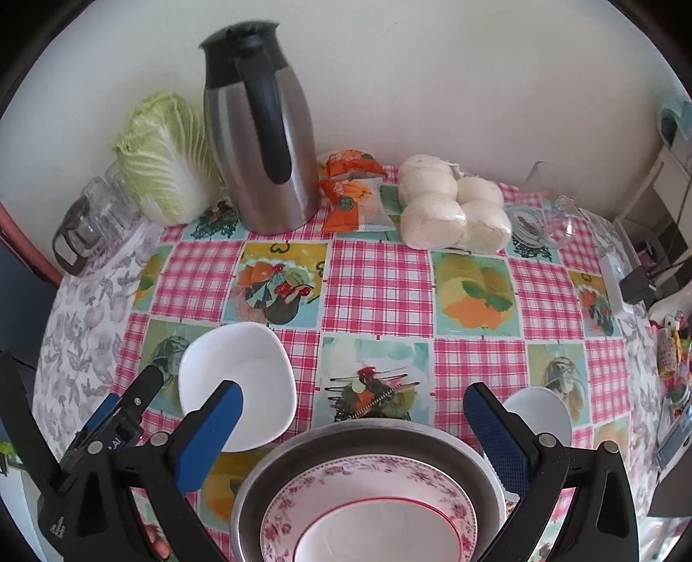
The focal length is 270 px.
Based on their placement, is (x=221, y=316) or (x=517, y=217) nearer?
(x=221, y=316)

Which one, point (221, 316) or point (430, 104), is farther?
point (430, 104)

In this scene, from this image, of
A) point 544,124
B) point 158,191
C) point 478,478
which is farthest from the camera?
point 544,124

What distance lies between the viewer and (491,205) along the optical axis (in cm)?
27.3

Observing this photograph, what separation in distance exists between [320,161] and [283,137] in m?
0.210

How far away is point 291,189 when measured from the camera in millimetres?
291

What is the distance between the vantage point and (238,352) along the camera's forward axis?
0.814ft

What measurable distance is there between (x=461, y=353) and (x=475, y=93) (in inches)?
15.44

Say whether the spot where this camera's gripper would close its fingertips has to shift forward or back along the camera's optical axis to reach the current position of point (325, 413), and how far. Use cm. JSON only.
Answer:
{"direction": "forward", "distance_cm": 11.7}

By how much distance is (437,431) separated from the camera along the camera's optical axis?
0.601 feet

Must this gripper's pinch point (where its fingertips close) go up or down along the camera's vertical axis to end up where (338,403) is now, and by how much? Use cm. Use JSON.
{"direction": "down", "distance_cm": 6.1}

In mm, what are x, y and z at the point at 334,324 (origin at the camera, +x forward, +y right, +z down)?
(285, -17, 21)

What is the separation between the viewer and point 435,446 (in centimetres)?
17.9

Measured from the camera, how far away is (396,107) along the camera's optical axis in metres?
0.331

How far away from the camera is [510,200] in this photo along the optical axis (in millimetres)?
375

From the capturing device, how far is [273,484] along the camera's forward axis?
167 millimetres

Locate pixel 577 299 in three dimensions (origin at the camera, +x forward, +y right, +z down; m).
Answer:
(0.293, 0.342, -0.008)

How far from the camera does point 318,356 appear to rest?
27.1 cm

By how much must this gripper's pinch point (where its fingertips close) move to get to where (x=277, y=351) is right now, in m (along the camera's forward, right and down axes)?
(0.086, -0.063, 0.002)

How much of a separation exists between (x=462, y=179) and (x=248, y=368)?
0.348 metres

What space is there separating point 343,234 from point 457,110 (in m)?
0.287

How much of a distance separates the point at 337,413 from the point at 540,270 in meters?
0.338

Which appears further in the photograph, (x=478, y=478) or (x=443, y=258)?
(x=443, y=258)

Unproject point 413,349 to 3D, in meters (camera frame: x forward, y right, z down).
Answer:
(0.274, 0.067, 0.047)

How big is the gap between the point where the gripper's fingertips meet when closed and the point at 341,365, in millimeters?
140

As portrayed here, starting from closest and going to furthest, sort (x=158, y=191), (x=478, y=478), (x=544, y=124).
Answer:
1. (x=478, y=478)
2. (x=158, y=191)
3. (x=544, y=124)

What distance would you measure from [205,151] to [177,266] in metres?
0.168
